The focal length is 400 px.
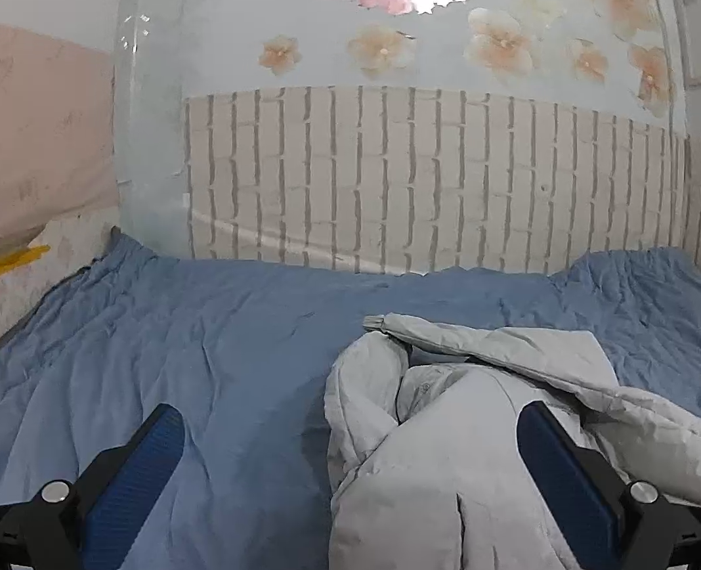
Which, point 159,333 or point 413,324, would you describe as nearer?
point 413,324

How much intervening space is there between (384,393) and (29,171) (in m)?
0.949

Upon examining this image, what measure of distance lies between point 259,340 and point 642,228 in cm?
131.1

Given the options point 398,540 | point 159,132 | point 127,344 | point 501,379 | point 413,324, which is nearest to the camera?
point 398,540

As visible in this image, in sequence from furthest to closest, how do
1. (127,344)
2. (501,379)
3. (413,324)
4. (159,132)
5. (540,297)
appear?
(159,132)
(540,297)
(127,344)
(413,324)
(501,379)

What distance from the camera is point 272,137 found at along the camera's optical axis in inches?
45.91

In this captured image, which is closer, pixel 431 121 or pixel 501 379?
pixel 501 379

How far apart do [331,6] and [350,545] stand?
4.303 feet

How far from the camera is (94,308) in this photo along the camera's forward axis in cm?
85.3

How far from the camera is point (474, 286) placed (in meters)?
1.074

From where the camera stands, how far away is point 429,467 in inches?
10.58

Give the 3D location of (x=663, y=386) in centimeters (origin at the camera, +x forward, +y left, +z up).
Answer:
(56.4, -57.5, -18.1)

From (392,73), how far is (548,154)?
544mm

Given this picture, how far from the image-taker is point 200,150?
3.885 ft

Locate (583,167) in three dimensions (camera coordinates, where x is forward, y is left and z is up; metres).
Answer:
(1.127, -0.754, 0.386)

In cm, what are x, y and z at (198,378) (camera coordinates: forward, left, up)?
(60.6, 24.2, -14.8)

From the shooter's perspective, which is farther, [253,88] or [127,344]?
[253,88]

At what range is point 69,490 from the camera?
5.9 centimetres

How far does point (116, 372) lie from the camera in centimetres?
59.9

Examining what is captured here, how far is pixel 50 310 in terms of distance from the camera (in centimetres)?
76.5

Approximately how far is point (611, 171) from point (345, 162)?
88.8cm

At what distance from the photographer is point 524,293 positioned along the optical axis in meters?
1.028

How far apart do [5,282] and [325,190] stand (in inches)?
36.34
